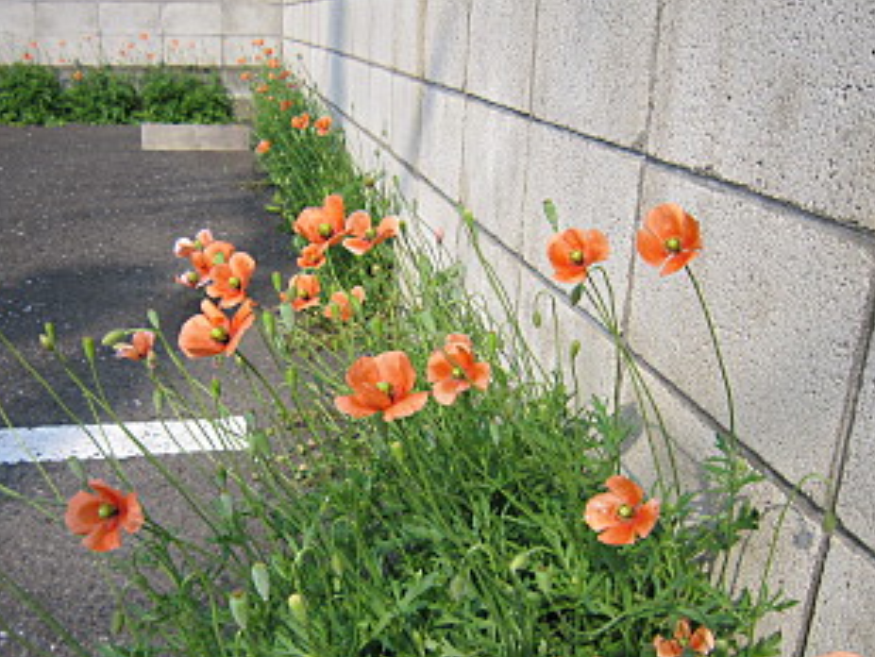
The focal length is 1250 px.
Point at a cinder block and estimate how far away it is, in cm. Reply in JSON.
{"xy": [757, 321], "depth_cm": 103.1}
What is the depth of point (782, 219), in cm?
100.6
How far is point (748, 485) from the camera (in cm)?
105.4
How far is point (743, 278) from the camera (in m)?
1.048
